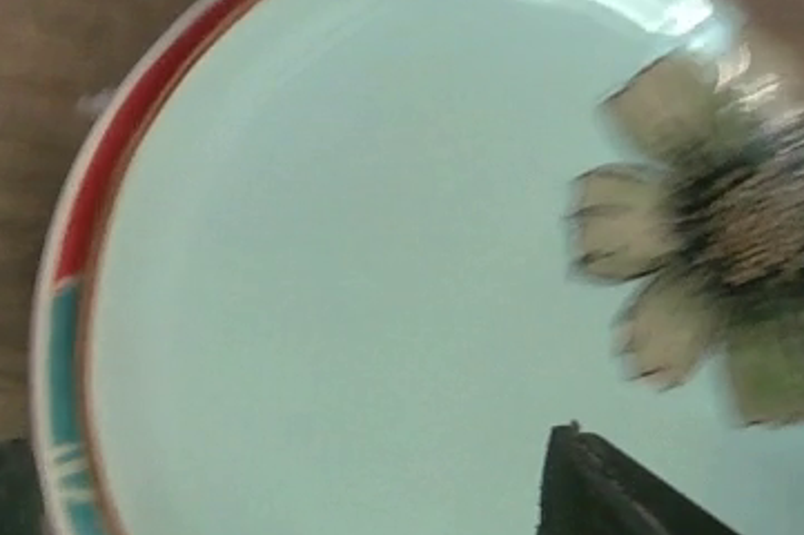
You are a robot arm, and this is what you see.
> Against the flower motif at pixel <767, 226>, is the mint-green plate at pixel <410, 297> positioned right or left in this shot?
Left.
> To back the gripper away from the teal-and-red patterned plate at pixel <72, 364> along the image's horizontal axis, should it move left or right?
Right.
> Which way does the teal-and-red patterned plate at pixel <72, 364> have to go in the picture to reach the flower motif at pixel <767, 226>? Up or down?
Up.
